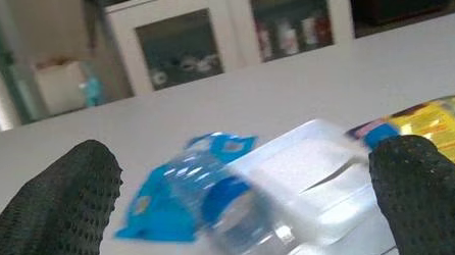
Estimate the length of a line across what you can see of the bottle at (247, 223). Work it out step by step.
Real span ≈ 5.1 cm
Endpoints: (222, 249), (271, 200)
Span in the image = sqrt((271 - 222)^2 + (249 - 200)^2) = 69 px
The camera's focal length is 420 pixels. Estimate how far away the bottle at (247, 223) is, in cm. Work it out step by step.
Distance = focal length * real span / span in the image = 420 * 5.1 / 69 = 31.0 cm
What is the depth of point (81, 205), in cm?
7.9
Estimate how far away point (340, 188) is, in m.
0.294
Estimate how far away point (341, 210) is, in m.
0.275
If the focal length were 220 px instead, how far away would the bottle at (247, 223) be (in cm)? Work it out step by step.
Distance = focal length * real span / span in the image = 220 * 5.1 / 69 = 16.3 cm
